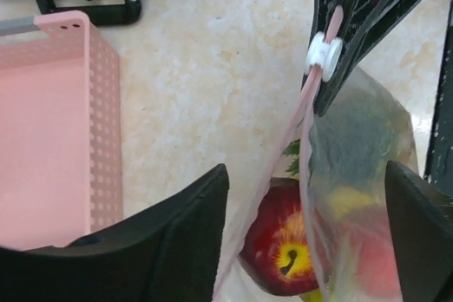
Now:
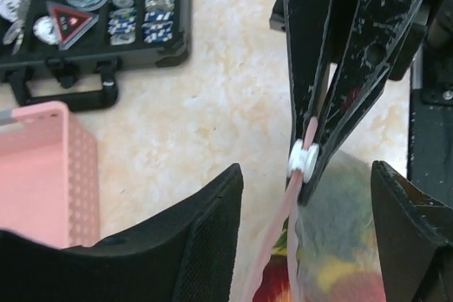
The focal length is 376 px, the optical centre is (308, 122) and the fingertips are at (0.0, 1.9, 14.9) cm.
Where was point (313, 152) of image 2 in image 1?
[335, 47]
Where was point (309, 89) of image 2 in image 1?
out of view
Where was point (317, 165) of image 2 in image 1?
[338, 66]
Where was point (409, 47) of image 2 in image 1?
out of view
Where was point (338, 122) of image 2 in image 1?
[367, 16]
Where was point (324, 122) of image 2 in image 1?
[350, 15]
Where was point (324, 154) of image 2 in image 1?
[348, 55]
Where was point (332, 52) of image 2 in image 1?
out of view
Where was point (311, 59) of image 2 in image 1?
out of view
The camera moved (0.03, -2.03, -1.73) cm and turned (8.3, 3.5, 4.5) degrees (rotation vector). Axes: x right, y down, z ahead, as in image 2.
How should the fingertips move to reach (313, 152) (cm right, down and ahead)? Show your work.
In image 1: (335, 47)
Lens distortion: small
With the camera's turn undone = (335, 47) rotated by (-8.3, -3.5, -4.5) degrees = (308, 102)
Disparity in y = 102 − 152 = -50 px
Pixels from centre = 102 − 122 = -20 px
Depth = (focal length × move down − pixels from centre × move ahead) ÷ disparity = (376 × (-2.03) − (-20) × (-1.73)) ÷ (-50) = (-763.28 − 34.6) ÷ (-50) = -797.88 ÷ (-50) = 16.0 cm
Right of the camera = (x − centre x) × depth ÷ focal length = (313 − 308) × 16.0 ÷ 376 = 0.2 cm
Down from the camera = (y − centre y) × depth ÷ focal length = (152 − 122) × 16.0 ÷ 376 = 1.3 cm
Offset = (right, down, depth) − fingertips = (0.2, 1.3, 16.0) − (0.0, 1.9, 14.9) = (0.2, -0.6, 1.1) cm
Would closing now pinch that exact spot? maybe
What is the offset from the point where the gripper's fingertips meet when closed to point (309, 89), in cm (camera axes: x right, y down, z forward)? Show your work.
In image 1: out of view, so can't triangulate
Estimated depth ≈ 15.3 cm
Right of the camera = (x − centre x) × depth ÷ focal length = (309 − 308) × 15.3 ÷ 376 = 0.0 cm
Down from the camera = (y − centre y) × depth ÷ focal length = (89 − 122) × 15.3 ÷ 376 = -1.3 cm
Offset = (right, down, depth) − fingertips = (0.0, -1.3, 15.3) − (0.0, 1.9, 14.9) = (0.0, -3.2, 0.4) cm
Would closing now pinch that exact spot? no
